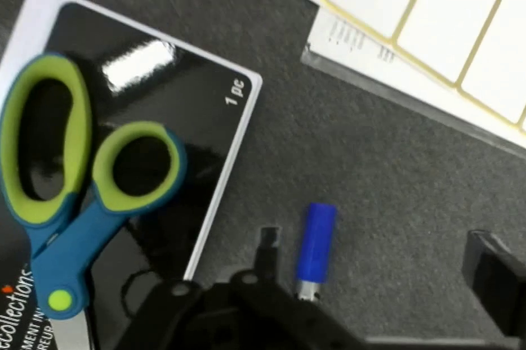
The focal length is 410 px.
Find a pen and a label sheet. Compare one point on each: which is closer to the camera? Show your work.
Pen: pixel (317, 242), depth ≈ 23.7 cm
Label sheet: pixel (481, 72), depth ≈ 26.6 cm
Depths: 23.7 < 26.6
Answer: pen
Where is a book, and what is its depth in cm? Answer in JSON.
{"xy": [173, 250], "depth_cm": 21.6}
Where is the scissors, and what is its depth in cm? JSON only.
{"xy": [62, 282], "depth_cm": 19.4}
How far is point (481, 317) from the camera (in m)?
0.274
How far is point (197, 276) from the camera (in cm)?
23.1
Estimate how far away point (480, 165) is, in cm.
27.0
